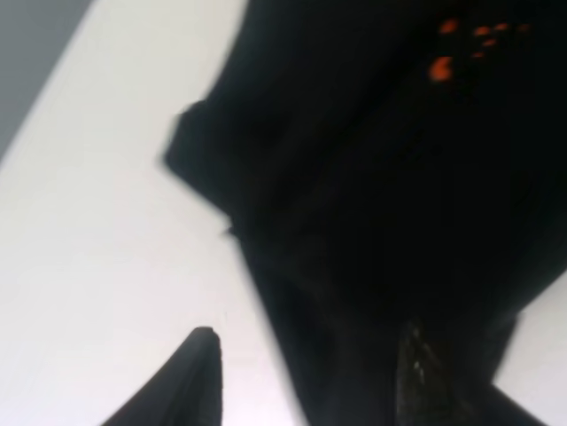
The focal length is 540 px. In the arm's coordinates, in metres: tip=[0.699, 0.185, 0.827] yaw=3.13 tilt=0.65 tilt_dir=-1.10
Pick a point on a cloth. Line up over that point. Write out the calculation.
Cloth: at (372, 196)
Spot straight below the gripper: (369, 330)
Offset right in the image: about 0.004 m
Offset up in the image: about 0.048 m
Image right, in the arm's axes = (cos(yaw), sin(yaw)) = (cos(3.13), sin(3.13)) = (-1.000, 0.012)
Image up, in the arm's axes = (-sin(yaw), cos(yaw)) = (-0.012, -1.000)
Move = offset right * image right + offset up * image up = 0.004 * (-1.000, 0.012) + 0.048 * (-0.012, -1.000) = (-0.005, -0.048) m
Goal = tip + move = (0.699, 0.185) + (-0.005, -0.048) = (0.694, 0.137) m
Length of the move = sqrt((-0.005)^2 + (-0.048)^2) = 0.048 m
Lined up to begin with (within 0.02 m)? 0.048 >= 0.02, so no
